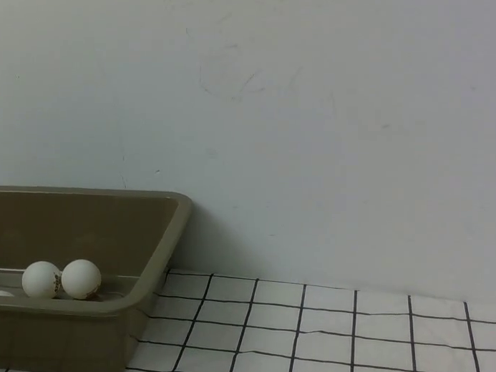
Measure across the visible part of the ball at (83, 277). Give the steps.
Physical size ≈ 3.9 cm
Edges: (63, 289), (97, 269)
Size in the image = √((97 - 63)² + (289 - 269)²) = 39 px
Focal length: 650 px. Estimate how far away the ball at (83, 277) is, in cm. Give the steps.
Distance from the camera = focal length · physical size / size in the image = 650 · 3.9 / 39 = 65.0 cm
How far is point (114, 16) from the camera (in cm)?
59.4
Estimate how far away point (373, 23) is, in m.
0.520
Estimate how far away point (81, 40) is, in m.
0.617
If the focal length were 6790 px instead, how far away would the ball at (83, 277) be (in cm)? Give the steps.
Distance from the camera = focal length · physical size / size in the image = 6790 · 3.9 / 39 = 679.0 cm
